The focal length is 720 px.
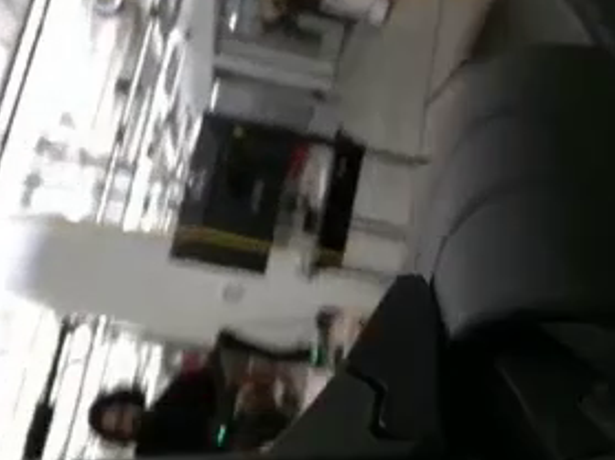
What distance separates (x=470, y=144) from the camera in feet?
0.360

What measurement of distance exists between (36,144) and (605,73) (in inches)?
151.07

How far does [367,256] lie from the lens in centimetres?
302.3

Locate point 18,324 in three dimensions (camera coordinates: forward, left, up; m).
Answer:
(3.366, 1.272, -0.415)

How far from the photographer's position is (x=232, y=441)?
9.579ft

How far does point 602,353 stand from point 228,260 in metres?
2.630

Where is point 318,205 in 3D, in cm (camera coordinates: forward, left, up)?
(270.1, -4.9, 9.5)

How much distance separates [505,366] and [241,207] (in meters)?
2.635

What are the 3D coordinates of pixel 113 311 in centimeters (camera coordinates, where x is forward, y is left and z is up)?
(334.4, 85.6, -35.9)

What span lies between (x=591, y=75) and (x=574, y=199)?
28 mm

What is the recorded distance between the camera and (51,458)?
121.92 inches

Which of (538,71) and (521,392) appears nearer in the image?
(521,392)

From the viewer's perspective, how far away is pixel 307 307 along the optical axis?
3.184m

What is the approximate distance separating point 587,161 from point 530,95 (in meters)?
0.017

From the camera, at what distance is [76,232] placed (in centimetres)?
339.6

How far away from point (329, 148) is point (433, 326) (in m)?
2.655

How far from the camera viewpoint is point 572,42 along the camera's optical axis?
0.389ft

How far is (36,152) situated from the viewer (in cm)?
366.5

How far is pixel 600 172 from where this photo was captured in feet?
0.311
